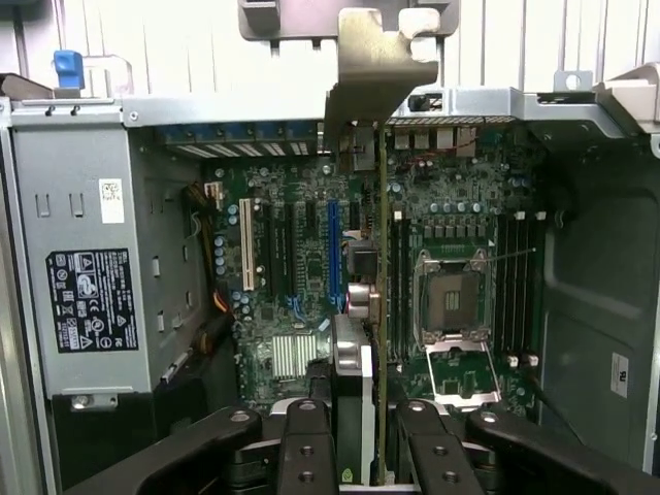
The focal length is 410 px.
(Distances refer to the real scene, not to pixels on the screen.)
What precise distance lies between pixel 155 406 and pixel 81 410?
46 millimetres

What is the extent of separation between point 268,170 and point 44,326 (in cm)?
21.8

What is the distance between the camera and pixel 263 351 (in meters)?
0.405

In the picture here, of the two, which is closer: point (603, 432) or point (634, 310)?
point (634, 310)

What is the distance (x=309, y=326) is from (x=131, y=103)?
0.828 ft

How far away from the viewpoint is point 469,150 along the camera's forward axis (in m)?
0.355

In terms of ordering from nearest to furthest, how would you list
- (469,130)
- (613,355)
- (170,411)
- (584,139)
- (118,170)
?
(118,170)
(170,411)
(584,139)
(613,355)
(469,130)

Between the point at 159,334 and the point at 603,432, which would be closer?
the point at 159,334

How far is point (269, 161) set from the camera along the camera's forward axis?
38.2 cm

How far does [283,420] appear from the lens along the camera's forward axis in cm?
10.8

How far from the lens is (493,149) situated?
0.384 meters

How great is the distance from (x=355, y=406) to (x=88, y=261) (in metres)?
0.203

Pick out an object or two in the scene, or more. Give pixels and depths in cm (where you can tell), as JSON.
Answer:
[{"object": "gpu", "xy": [356, 361]}, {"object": "square chip socket", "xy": [454, 303], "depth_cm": 40.2}]

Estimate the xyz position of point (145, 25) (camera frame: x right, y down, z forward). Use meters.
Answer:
(-0.175, -0.218, 0.384)

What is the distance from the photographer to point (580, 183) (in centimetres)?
34.4

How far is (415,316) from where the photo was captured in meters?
0.404

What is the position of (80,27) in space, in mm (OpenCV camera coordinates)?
(-236, -215, 382)

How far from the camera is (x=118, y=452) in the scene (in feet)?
0.853
